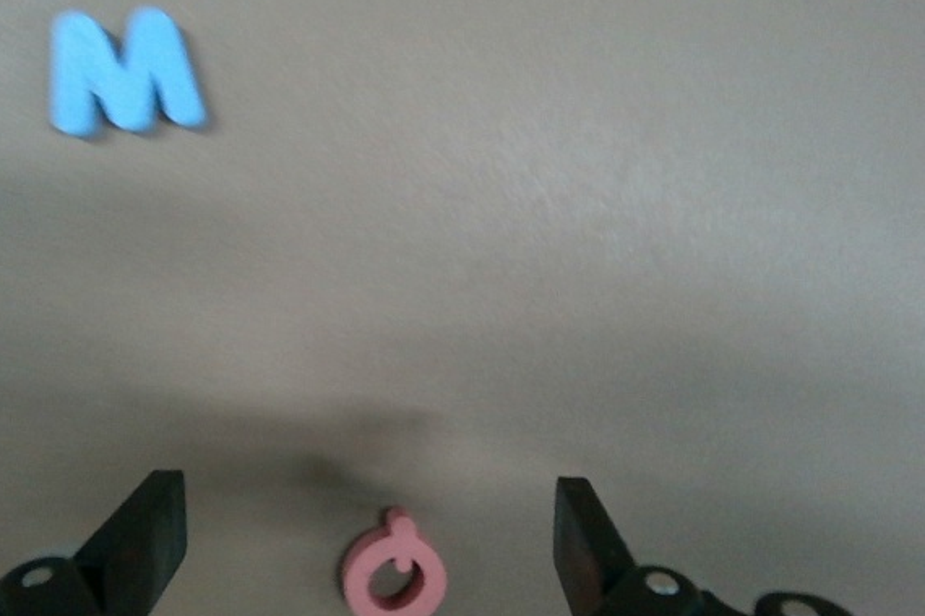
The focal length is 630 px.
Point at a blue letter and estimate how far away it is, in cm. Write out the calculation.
Position in the image: (154, 68)
Endpoints: (52, 75), (190, 69)
Size in the image = sqrt((190 - 52)**2 + (75 - 69)**2) = 138 px
True size ~ 3.6 cm
Depth = focal length * true size / size in the image = 630 * 3.6 / 138 = 16.4 cm
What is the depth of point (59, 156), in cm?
17.4
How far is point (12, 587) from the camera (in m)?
0.102
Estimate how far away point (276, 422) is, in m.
0.192
